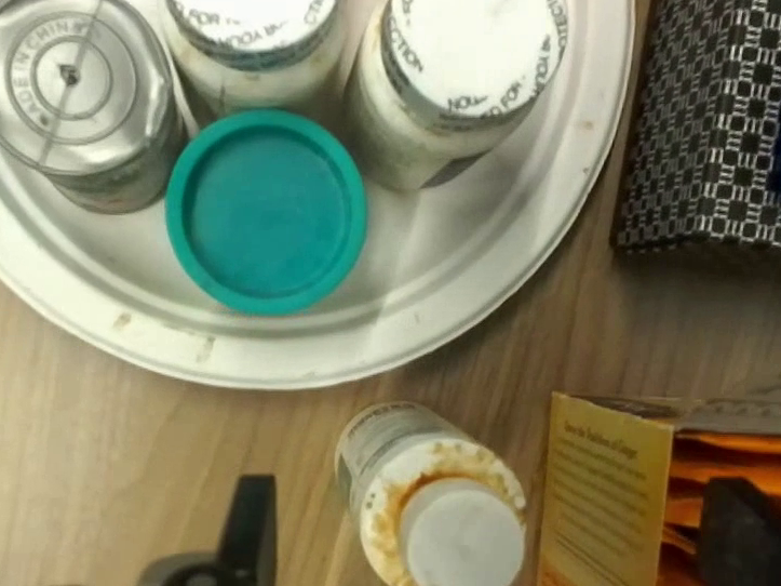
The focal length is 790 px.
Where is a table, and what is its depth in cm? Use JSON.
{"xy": [2, 541], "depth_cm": 25.8}
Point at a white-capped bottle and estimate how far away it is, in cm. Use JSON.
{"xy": [431, 504], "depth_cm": 16.9}
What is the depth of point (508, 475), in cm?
19.0
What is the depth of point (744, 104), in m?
0.199
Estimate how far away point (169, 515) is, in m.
0.261
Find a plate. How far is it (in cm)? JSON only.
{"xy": [318, 356], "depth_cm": 23.9}
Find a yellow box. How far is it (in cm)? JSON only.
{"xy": [607, 530], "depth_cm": 21.7}
